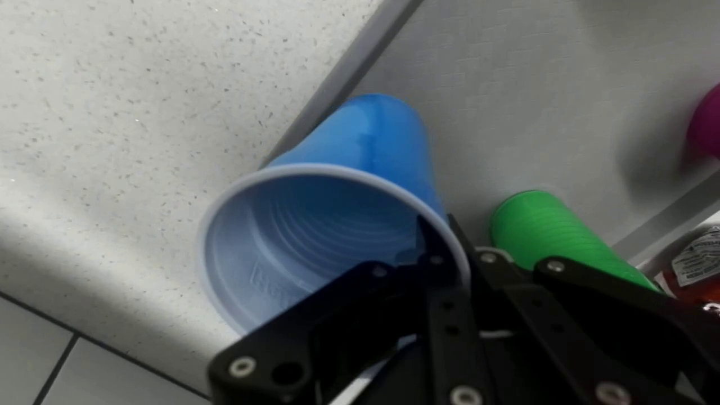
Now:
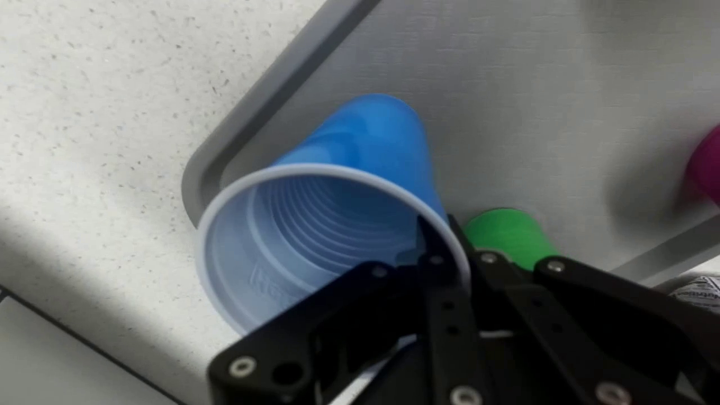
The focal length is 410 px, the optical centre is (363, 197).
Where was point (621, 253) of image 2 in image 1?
[638, 216]
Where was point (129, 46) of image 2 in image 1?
[182, 96]
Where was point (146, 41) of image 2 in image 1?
[197, 89]
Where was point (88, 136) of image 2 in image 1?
[149, 180]
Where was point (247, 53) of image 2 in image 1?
[287, 87]
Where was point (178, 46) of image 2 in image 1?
[226, 89]
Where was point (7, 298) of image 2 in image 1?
[80, 339]
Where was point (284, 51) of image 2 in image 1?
[325, 82]
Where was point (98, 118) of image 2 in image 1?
[158, 163]
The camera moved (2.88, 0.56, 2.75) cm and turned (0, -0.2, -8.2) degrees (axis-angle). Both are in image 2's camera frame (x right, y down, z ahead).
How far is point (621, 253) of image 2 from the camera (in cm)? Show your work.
In image 1: (638, 216)
Lens distortion: small
With the camera's turn undone = (638, 216) rotated by (0, 0.2, 8.2) degrees = (635, 255)
Disparity in x = 635 - 621 = 14 px
Pixels from centre = 635 - 363 = 272 px
Depth = (focal length × move right - pixels from centre × move ahead) / disparity = (410 × 2.88 - 272 × 2.75) / 14 = (1180.8 - 748) / 14 = 432.8 / 14 = 30.9 cm
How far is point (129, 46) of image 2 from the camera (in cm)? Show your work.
In image 1: (182, 96)
Lens distortion: small
With the camera's turn undone = (182, 96) rotated by (0, 0.2, 8.2) degrees = (200, 72)
Disparity in x = 200 - 129 = 71 px
Pixels from centre = 200 - 363 = -163 px
Depth = (focal length × move right - pixels from centre × move ahead) / disparity = (410 × 2.88 - (-163) × 2.75) / 71 = (1180.8 - (-448.25)) / 71 = 1629.05 / 71 = 22.9 cm
